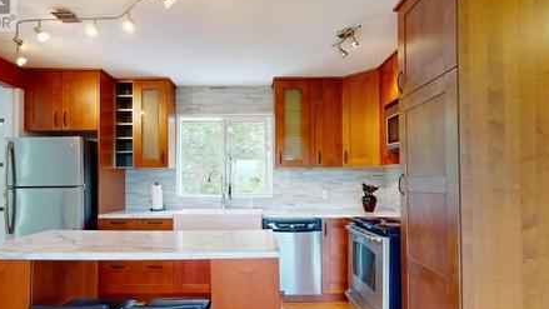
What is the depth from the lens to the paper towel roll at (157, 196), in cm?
422.3
